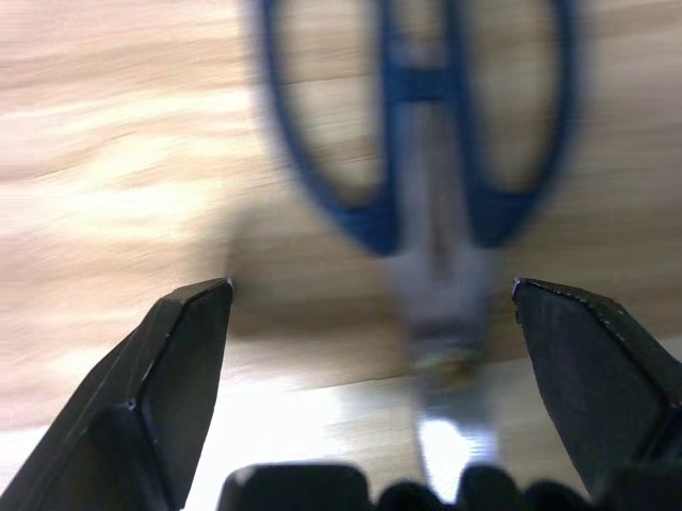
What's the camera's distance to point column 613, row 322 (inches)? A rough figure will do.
It's about 3 in away.

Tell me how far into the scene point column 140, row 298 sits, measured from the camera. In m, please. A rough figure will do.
Maybe 0.11 m.

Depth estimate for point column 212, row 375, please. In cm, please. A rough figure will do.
That's 9 cm.

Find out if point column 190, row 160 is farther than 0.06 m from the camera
yes

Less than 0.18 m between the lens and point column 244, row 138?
yes

